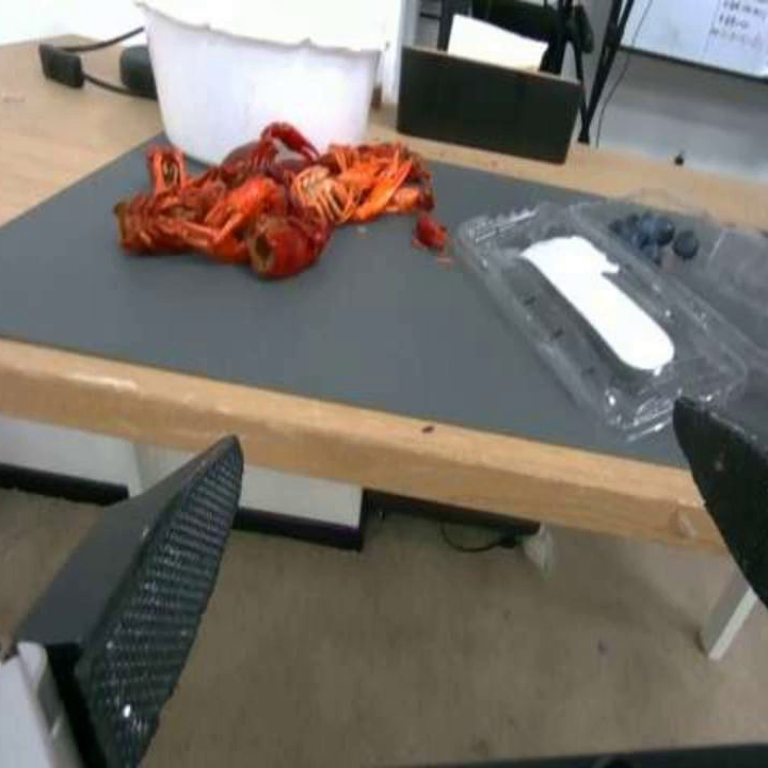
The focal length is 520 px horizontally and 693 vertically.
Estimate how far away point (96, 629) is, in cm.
6.8
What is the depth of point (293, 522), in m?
1.180
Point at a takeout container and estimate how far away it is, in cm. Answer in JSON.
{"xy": [242, 65], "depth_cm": 40.0}
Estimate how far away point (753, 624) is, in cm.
124.0
